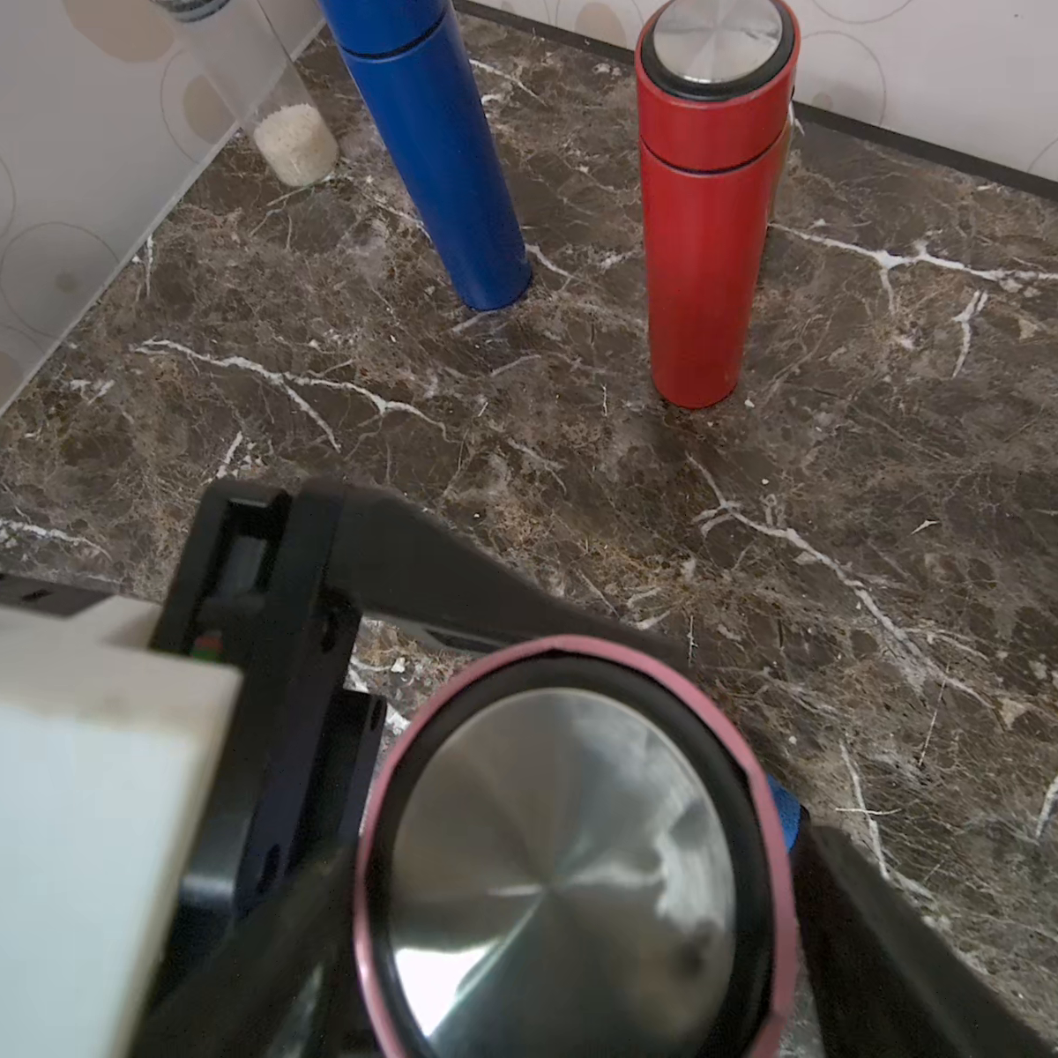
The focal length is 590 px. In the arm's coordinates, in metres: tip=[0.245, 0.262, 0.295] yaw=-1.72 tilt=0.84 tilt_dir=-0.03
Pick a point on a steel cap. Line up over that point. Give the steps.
Steel cap: pixel (562, 869)
Where the gripper would land: (584, 863)
Error right in the image ~ -0.001 m
Error up in the image ~ 0.001 m
Image right, in the arm's axes = (cos(yaw), sin(yaw)) = (cos(-1.72), sin(-1.72)) = (-0.149, -0.989)
Image up, in the arm's axes = (-sin(yaw), cos(yaw)) = (0.989, -0.149)
Move = error right * image right + error up * image up = -0.001 * (-0.149, -0.989) + 0.001 * (0.989, -0.149) = (0.001, 0.001) m
New position = tip + move = (0.245, 0.262) + (0.001, 0.001) = (0.246, 0.263) m
Length of the move = sqrt(0.001**2 + 0.001**2) = 0.001 m
Lined up already (within 0.02 m)? 0.001 < 0.02, so yes
